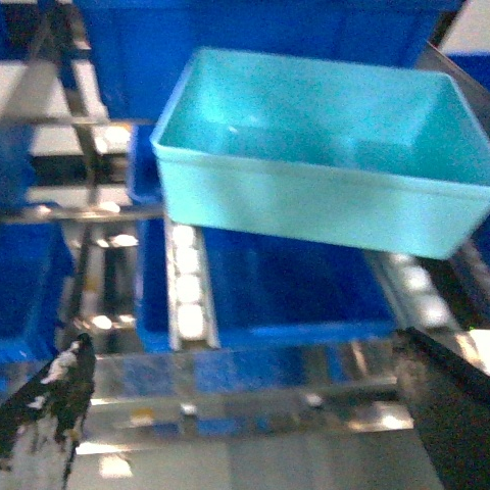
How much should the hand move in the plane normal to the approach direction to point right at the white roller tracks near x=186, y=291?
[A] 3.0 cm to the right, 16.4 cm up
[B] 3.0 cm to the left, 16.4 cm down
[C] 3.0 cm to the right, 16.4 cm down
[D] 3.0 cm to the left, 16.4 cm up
[B]
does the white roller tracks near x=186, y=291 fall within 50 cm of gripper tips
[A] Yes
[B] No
[A]
